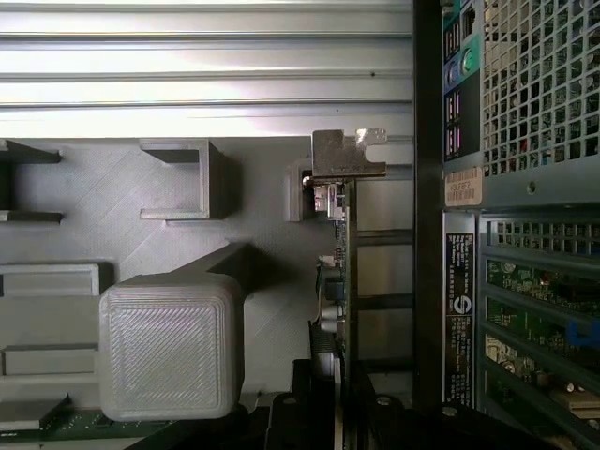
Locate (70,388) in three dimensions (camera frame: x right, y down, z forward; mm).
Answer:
(-131, 91, 208)

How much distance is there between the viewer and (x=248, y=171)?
215 millimetres

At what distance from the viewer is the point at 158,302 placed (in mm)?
77

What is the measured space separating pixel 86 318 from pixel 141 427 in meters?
0.07

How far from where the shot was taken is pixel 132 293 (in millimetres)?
77

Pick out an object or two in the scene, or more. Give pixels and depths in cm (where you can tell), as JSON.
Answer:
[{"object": "gpu", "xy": [342, 243]}, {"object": "large grey block", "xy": [170, 348], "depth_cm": 7.7}, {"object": "grey printed holder", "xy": [113, 187], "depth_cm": 20.9}]

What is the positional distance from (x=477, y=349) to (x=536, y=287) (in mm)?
48

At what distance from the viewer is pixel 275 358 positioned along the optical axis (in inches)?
8.49

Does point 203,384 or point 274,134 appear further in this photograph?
point 274,134

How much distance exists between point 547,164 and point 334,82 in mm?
133

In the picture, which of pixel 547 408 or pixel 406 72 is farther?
pixel 406 72

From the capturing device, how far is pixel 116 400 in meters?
0.08

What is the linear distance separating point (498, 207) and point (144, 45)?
0.21 metres

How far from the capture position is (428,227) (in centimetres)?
20.9

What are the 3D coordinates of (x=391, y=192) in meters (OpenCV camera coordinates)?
(0.056, -0.022, 0.223)

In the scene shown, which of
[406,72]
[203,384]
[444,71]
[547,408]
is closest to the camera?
[203,384]

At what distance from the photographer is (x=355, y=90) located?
0.729 ft

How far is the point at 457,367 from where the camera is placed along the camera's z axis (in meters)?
0.21
